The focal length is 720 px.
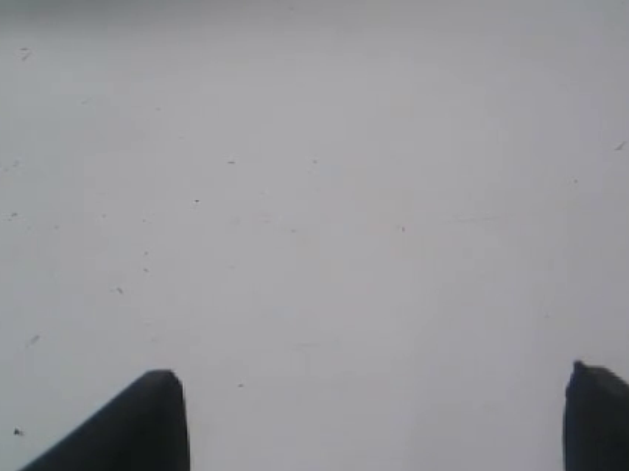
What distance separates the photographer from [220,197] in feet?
1.17

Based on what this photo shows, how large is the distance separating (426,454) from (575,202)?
0.474 ft

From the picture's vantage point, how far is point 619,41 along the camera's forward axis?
0.42 meters

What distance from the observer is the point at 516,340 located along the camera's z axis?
28.2 centimetres

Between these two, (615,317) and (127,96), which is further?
(127,96)

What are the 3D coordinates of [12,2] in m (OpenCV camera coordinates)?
(-0.205, -0.159, 0.512)

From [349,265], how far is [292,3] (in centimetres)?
24.2

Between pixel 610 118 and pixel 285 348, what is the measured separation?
21.4cm

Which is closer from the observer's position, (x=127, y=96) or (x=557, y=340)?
(x=557, y=340)

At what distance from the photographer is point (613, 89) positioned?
1.284 feet

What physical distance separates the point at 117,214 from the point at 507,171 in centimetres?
19.0

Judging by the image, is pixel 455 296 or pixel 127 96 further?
pixel 127 96

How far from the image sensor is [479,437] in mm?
258

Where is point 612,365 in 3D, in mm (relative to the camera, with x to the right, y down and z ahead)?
(113, 49, 270)

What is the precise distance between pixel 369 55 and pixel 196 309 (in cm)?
20.4

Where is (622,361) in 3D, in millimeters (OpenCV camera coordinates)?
(117, 48, 271)

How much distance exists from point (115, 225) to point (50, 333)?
6.1cm

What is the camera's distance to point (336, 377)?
0.28 metres

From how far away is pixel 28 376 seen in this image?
29.7 cm

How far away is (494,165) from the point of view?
1.160ft

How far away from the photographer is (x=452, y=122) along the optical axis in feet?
1.25
